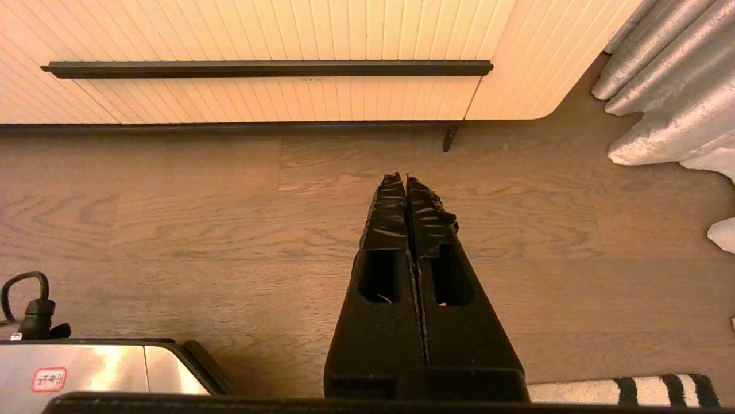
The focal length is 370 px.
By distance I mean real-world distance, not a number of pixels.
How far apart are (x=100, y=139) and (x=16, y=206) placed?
0.642 feet

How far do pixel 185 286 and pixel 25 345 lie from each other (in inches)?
11.07

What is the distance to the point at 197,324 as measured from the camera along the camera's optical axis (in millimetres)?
646

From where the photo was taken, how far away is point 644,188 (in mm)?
734

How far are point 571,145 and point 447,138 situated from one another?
269 millimetres

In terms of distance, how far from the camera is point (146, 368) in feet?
1.29

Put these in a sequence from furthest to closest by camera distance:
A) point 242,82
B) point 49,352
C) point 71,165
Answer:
1. point 71,165
2. point 242,82
3. point 49,352

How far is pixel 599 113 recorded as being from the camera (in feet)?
2.62

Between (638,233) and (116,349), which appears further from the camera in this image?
(638,233)

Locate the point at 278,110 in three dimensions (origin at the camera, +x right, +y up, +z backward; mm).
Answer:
(-152, 164, -618)

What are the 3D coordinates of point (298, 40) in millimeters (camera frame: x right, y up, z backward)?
(-89, 211, -465)

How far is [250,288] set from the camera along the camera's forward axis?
2.193 feet

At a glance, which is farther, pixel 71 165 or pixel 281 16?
pixel 71 165

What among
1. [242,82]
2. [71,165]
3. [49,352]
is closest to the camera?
[49,352]

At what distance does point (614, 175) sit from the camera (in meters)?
0.74

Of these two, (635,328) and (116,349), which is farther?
(635,328)

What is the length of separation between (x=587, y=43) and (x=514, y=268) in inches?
14.98

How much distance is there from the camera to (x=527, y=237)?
697mm

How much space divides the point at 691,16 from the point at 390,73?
510 mm

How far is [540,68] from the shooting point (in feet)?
1.70

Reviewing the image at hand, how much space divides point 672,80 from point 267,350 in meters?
0.88

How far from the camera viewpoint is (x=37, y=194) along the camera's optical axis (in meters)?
0.73

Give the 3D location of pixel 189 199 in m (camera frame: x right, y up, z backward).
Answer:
(-0.354, 0.018, -0.729)
